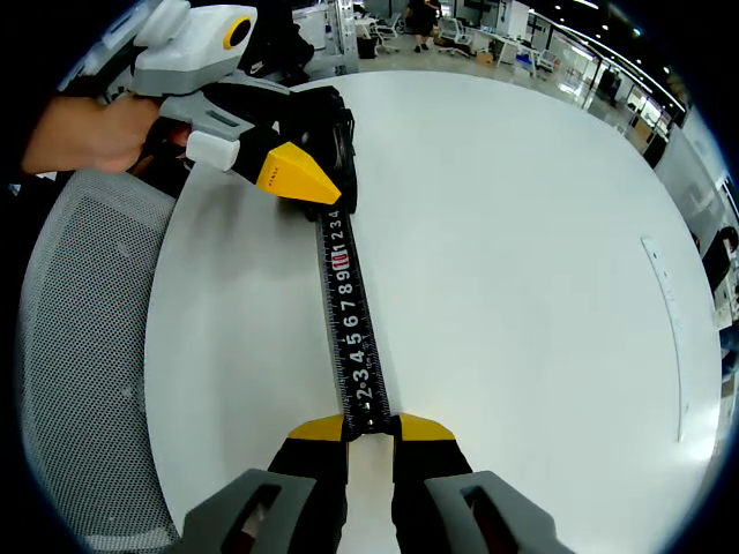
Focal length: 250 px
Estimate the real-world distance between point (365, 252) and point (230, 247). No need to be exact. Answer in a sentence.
distance from point (365, 252) to point (230, 247) is roughly 11 centimeters
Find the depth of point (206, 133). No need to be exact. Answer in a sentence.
Seen from the camera, point (206, 133) lies at a depth of 9 centimeters.
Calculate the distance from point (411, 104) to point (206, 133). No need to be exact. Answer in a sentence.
In the real scene, point (411, 104) and point (206, 133) are separated by 26 centimeters, point to point.
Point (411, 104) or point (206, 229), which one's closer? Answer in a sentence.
Depth-wise, of point (206, 229) and point (411, 104), the nearer is point (206, 229).
